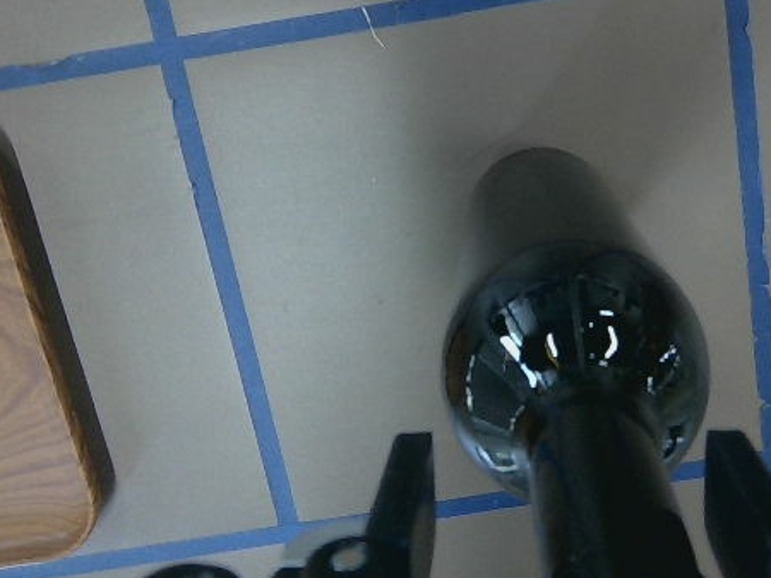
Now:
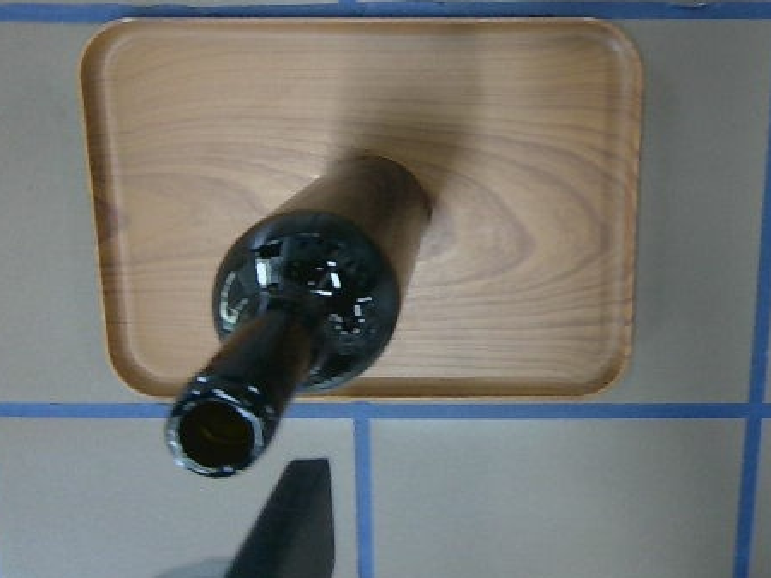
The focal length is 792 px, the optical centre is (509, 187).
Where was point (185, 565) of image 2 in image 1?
out of view
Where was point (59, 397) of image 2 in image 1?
out of view
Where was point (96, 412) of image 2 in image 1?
out of view
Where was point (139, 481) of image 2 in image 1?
out of view
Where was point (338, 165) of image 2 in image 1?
out of view
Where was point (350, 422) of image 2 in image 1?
out of view
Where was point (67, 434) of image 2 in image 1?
out of view
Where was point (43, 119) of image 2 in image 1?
out of view
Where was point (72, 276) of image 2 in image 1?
out of view
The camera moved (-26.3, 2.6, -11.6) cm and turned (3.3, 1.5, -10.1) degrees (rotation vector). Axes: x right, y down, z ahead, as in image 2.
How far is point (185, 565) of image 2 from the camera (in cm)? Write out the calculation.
Match in image 1: out of view, so can't triangulate
Depth ≈ 51.5 cm
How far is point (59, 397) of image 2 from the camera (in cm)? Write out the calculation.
Match in image 1: out of view, so can't triangulate
Depth ≈ 49.1 cm
